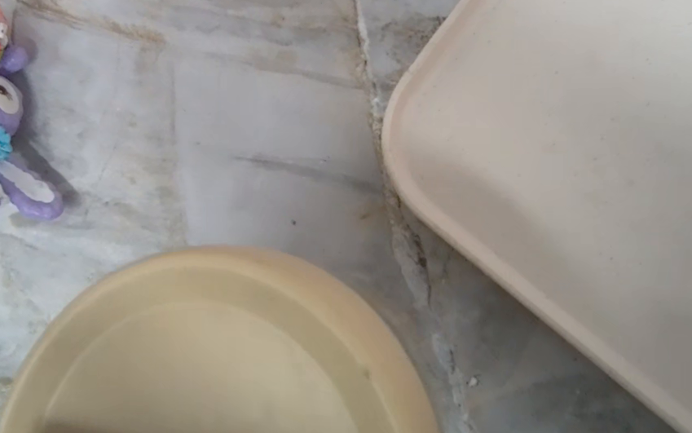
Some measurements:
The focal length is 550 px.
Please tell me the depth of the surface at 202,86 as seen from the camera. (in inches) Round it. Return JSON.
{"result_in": 9}

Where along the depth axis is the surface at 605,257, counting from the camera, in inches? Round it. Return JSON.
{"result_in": 8}

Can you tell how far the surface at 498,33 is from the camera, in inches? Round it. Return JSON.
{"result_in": 8}

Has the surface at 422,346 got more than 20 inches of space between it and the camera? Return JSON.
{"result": false}

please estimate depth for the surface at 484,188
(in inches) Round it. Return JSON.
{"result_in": 8}

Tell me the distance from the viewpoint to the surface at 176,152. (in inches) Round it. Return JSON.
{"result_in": 8}

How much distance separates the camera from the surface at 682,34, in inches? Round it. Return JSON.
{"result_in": 8}

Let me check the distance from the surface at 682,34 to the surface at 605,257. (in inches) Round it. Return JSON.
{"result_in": 3}

